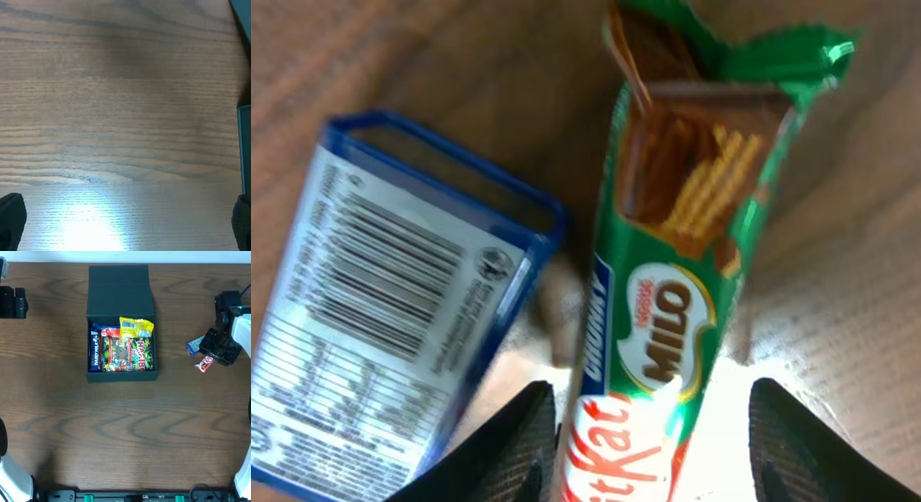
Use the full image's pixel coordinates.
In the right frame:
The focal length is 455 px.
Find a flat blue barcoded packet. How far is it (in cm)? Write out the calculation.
Location: (373, 335)
Edge pixels: (279, 275), (481, 376)
Size in pixels = sqrt((481 - 279)^2 + (376 - 275)^2) = 226 px
Physical size ≈ 3.8 cm
Depth = focal length * physical size / size in pixels = 455 * 3.8 / 226 = 7.7 cm
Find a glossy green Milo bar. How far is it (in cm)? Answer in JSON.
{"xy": [671, 321], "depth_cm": 7.2}
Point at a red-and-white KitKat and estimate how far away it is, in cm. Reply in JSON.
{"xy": [602, 454], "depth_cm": 8.4}
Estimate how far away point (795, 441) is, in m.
0.069
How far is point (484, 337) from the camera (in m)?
0.081
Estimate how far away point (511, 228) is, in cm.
7.5
